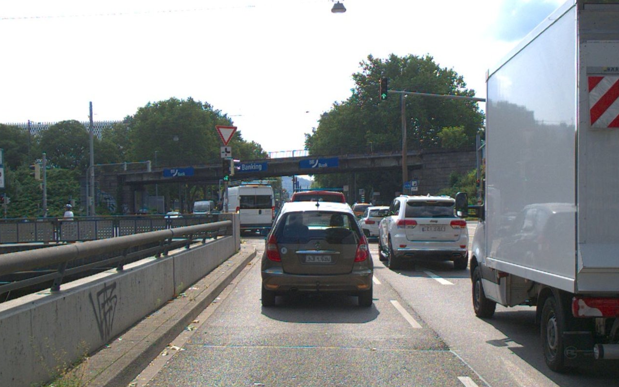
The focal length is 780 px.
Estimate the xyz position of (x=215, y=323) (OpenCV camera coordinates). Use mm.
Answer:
(-1251, 1644, 10383)

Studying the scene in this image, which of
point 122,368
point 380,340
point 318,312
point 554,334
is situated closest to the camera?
point 122,368

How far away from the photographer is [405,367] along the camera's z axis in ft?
25.0

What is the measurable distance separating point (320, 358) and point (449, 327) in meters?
2.67

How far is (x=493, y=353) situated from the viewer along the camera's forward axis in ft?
27.5

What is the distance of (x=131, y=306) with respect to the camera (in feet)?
29.6

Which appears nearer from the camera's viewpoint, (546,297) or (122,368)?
(122,368)

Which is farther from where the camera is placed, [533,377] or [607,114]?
[533,377]

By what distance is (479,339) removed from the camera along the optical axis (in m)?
9.26

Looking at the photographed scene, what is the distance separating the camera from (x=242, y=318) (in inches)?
424

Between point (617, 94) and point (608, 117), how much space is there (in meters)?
0.25

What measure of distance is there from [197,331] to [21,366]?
433cm

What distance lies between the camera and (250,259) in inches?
821

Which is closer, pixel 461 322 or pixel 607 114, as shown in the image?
pixel 607 114

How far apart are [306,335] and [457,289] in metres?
5.99

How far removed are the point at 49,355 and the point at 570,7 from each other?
16.6 ft

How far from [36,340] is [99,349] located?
1.45 meters

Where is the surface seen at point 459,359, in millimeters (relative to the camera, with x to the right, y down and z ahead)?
(1549, 1632, 8051)

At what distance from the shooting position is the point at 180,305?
1114 cm

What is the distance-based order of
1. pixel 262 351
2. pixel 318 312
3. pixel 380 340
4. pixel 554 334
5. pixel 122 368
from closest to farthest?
pixel 122 368
pixel 554 334
pixel 262 351
pixel 380 340
pixel 318 312

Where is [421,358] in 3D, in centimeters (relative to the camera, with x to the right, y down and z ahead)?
(116, 162, 809)

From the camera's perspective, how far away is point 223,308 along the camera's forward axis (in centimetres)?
1195

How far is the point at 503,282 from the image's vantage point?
10.2 m
